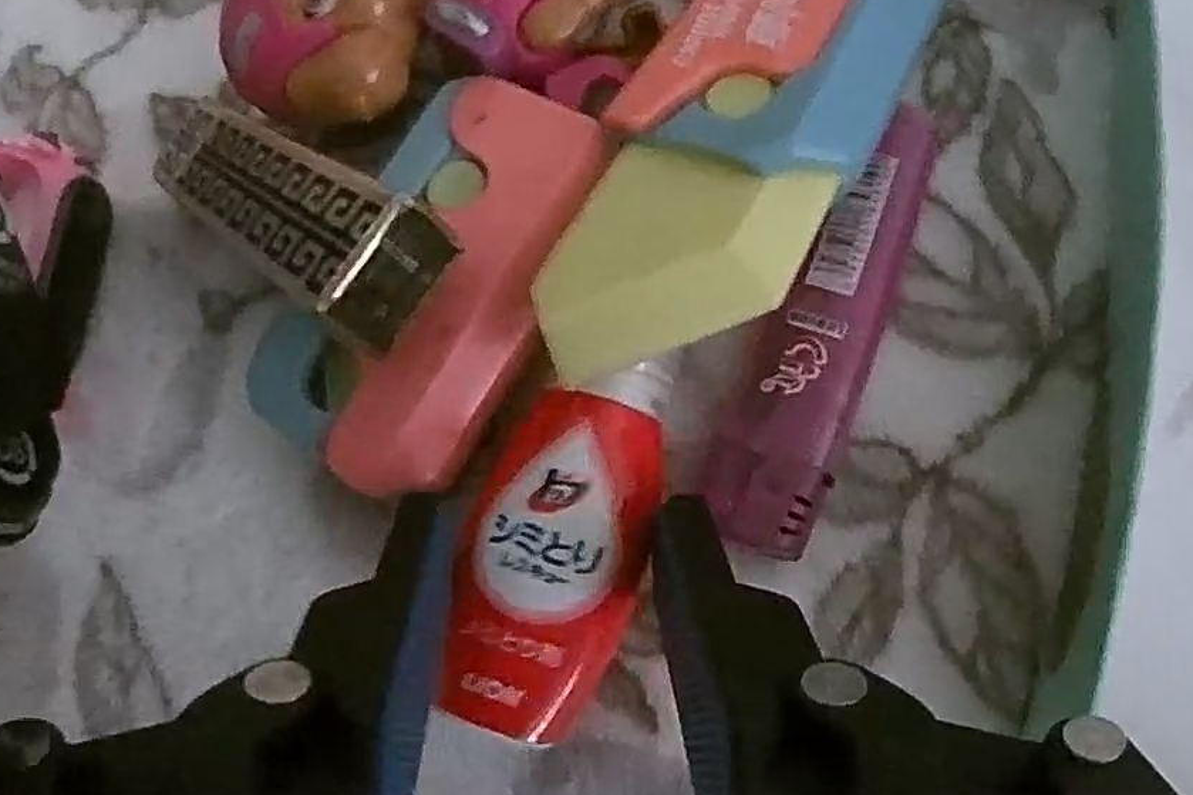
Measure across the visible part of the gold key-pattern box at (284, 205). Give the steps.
Physical size ≈ 1.9 cm
Opposite edges: (245, 254), (326, 155)
Size in the image = √((326 − 245)² + (254 − 155)²) = 128 px
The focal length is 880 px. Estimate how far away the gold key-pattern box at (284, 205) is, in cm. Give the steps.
Depth = focal length × physical size ÷ size in the image = 880 × 1.9 ÷ 128 = 13.1 cm
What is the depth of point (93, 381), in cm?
16.5
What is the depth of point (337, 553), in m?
0.144
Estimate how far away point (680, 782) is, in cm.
12.0
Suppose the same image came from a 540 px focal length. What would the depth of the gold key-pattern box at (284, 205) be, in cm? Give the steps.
Depth = focal length × physical size ÷ size in the image = 540 × 1.9 ÷ 128 = 8.0 cm
